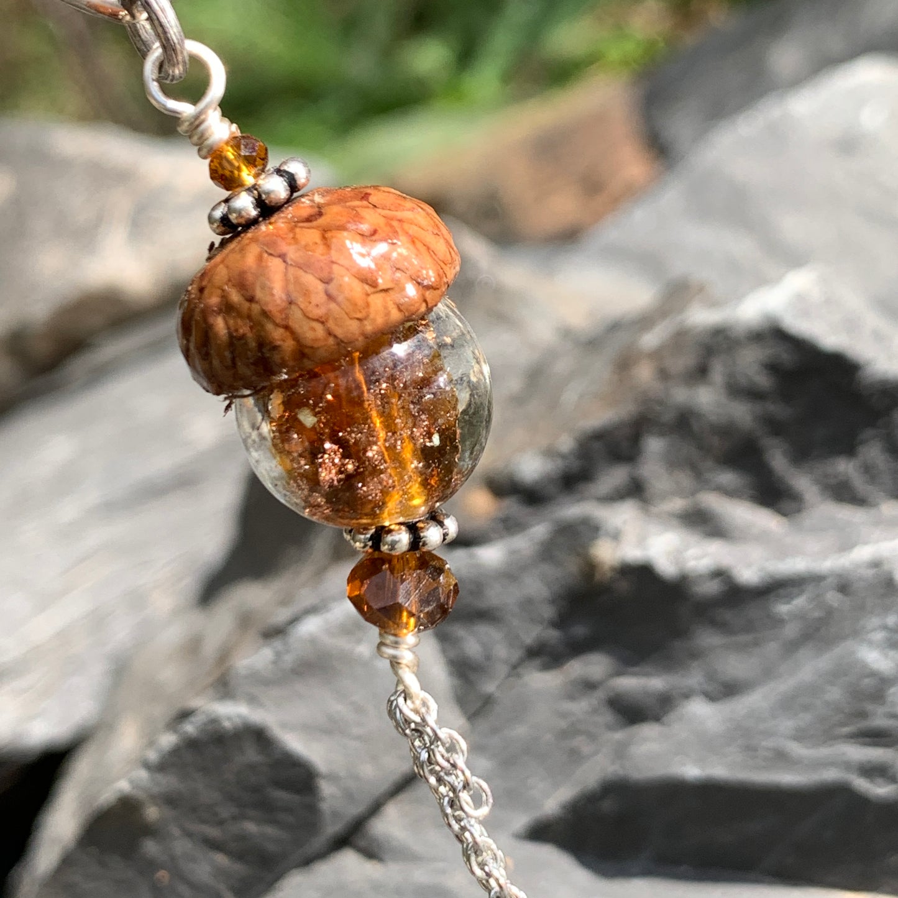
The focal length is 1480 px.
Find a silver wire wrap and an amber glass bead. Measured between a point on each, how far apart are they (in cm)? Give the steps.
Silver wire wrap: pixel (205, 108), depth ≈ 7.5 cm
Amber glass bead: pixel (375, 427), depth ≈ 7.4 cm
Offset across the image ≈ 1.8 cm
Depth offset = 7.5 − 7.4 = 0.1 cm
Straight-line distance = √(offset across the image² + depth offset²) = √(1.8² + 0.1²) = 1.8 cm
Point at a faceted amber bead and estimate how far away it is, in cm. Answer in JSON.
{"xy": [403, 591], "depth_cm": 7.7}
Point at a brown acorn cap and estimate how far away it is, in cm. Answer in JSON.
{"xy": [312, 286], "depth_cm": 7.1}
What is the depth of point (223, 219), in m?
0.075
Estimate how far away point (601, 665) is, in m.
0.096
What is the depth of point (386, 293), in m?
0.072
